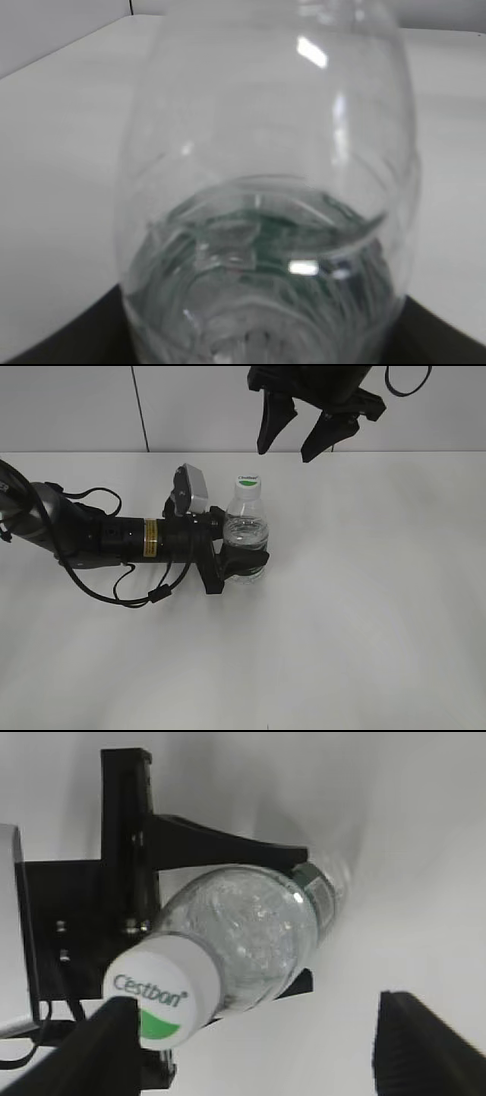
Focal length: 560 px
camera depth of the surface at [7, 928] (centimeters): 20
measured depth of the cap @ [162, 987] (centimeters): 17
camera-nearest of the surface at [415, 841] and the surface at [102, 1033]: surface at [102, 1033]
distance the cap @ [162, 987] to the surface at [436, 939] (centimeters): 21
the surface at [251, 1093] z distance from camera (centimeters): 38
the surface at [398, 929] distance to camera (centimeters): 33
